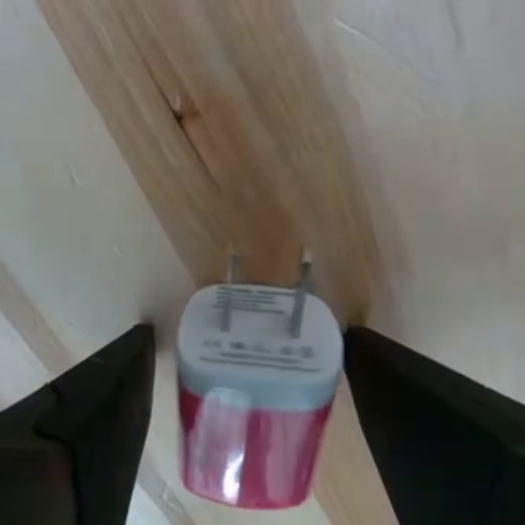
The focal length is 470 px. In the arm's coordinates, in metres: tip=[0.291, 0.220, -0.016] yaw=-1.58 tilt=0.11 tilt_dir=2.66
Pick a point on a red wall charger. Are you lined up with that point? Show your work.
Red wall charger: pixel (260, 401)
Where the gripper would land: (252, 344)
Error right in the picture ≈ 0.000 m
Error up in the picture ≈ 0.008 m, after correcting for the viewing angle (in raw pixels, the point is below the landing spot)
Picture right, in the arm's axes = (cos(yaw), sin(yaw)) = (cos(-1.58), sin(-1.58)) = (-0.009, -1.000)
Picture up, in the arm's axes = (-sin(yaw), cos(yaw)) = (1.000, -0.009)
Move = error right × picture right + error up × picture up = 0.000 × (-0.009, -1.000) + 0.008 × (1.000, -0.009) = (0.008, 0.000) m
Goal = tip + move = (0.291, 0.220) + (0.008, 0.000) = (0.299, 0.220) m
Distance to move = √(0.008² + 0.000²) = 0.008 m
Lined up (within 0.02 m)? 0.008 < 0.02, so yes
